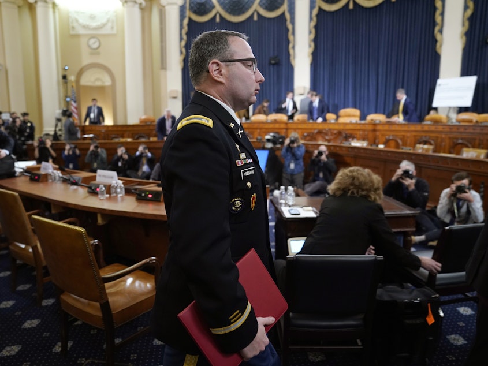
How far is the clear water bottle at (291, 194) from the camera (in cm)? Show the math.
Opposite edges: (290, 186), (290, 205)
Physical size across the line of sight ~ 16.4 cm
Apparent size = 205 - 186 = 19 px
Focal length ~ 380 px
Depth = focal length * physical size / apparent size = 380 * 16.4 / 19 = 328.0 cm
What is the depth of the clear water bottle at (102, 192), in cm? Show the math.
Opposite edges: (100, 184), (102, 199)
Physical size across the line of sight ~ 11.8 cm
Apparent size = sqrt((102 - 100)**2 + (199 - 184)**2) = 15 px
Depth = focal length * physical size / apparent size = 380 * 11.8 / 15 = 298.9 cm
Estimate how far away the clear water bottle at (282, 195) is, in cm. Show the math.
Opposite edges: (282, 185), (282, 206)
Physical size across the line of sight ~ 17.5 cm
Apparent size = 206 - 185 = 21 px
Depth = focal length * physical size / apparent size = 380 * 17.5 / 21 = 316.7 cm
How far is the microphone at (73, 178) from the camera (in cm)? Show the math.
Opposite edges: (58, 167), (88, 186)
Physical size across the line of sight ~ 32.7 cm
Apparent size = sqrt((88 - 58)**2 + (186 - 167)**2) = 36 px
Depth = focal length * physical size / apparent size = 380 * 32.7 / 36 = 345.2 cm
